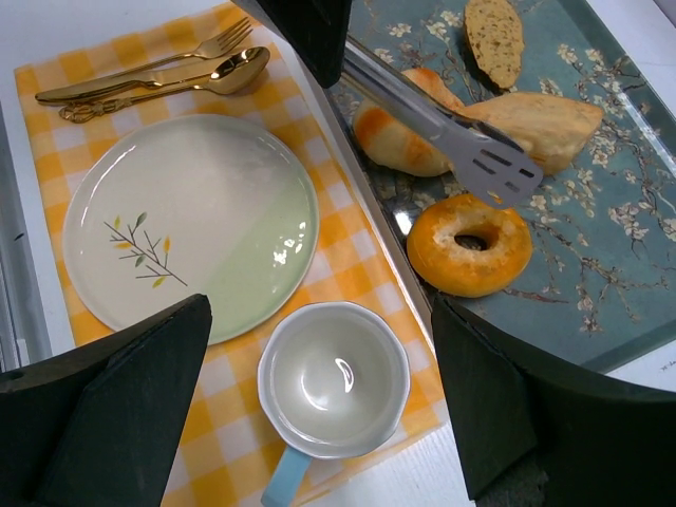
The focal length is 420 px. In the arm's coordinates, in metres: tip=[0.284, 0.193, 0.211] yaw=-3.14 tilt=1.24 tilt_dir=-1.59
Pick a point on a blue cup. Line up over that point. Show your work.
Blue cup: at (334, 380)
Spot straight below the gripper: (316, 360)
Offset right in the image ≈ 0.014 m
Offset up in the image ≈ -0.015 m
Image right, in the arm's axes = (cos(yaw), sin(yaw)) = (cos(-3.14), sin(-3.14)) = (-1.000, -0.002)
Image up, in the arm's axes = (-sin(yaw), cos(yaw)) = (0.002, -1.000)
Move = offset right * image right + offset up * image up = 0.014 * (-1.000, -0.002) + (-0.015) * (0.002, -1.000) = (-0.014, 0.015) m
Goal = tip + move = (0.284, 0.193) + (-0.014, 0.015) = (0.270, 0.208) m
Distance to move = sqrt((-0.014)^2 + 0.015^2) = 0.021 m
Lined up before moving (within 0.02 m)? 0.021 >= 0.02, so no
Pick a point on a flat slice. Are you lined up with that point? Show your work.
Flat slice: at (493, 38)
Spot straight below the gripper: (316, 360)
Offset right in the image ≈ 0.167 m
Offset up in the image ≈ 0.311 m
Image right, in the arm's axes = (cos(yaw), sin(yaw)) = (cos(-3.14), sin(-3.14)) = (-1.000, -0.002)
Image up, in the arm's axes = (-sin(yaw), cos(yaw)) = (0.002, -1.000)
Move = offset right * image right + offset up * image up = 0.167 * (-1.000, -0.002) + 0.311 * (0.002, -1.000) = (-0.166, -0.311) m
Goal = tip + move = (0.284, 0.193) + (-0.166, -0.311) = (0.118, -0.118) m
Distance to move = sqrt((-0.166)^2 + (-0.311)^2) = 0.353 m
Lined up (within 0.02 m)? 0.353 >= 0.02, so no
